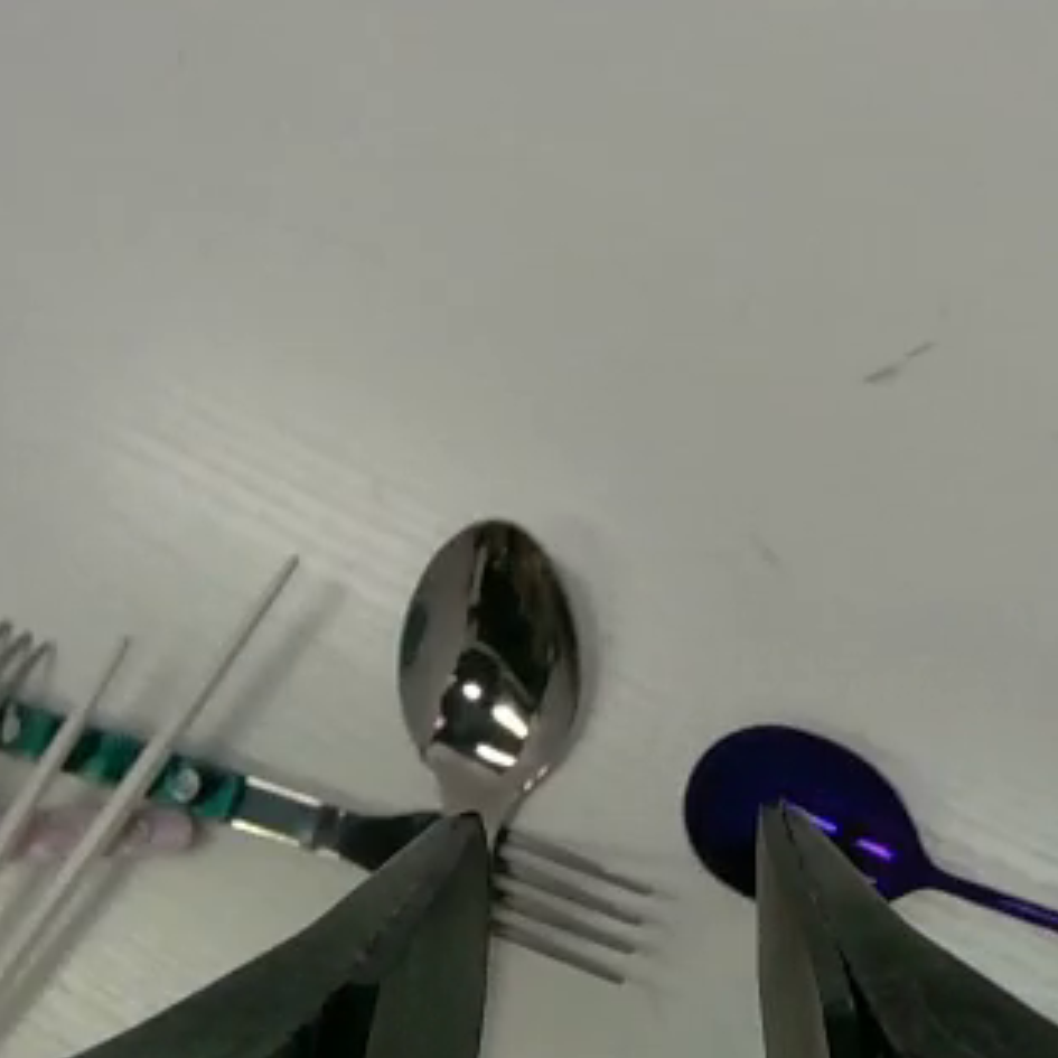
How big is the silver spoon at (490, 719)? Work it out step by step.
Actual size ≈ 6.9 cm
Opposite edges: (490, 522), (490, 831)
Size in pixels = 831 - 522 = 309 px
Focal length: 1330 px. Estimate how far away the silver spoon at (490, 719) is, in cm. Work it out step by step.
Distance = focal length × actual size / size in pixels = 1330 × 6.9 / 309 = 29.7 cm
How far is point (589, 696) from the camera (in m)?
0.308
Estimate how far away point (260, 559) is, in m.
0.315
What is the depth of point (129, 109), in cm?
32.8
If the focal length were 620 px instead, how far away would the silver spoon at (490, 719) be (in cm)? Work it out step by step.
Distance = focal length × actual size / size in pixels = 620 × 6.9 / 309 = 13.8 cm
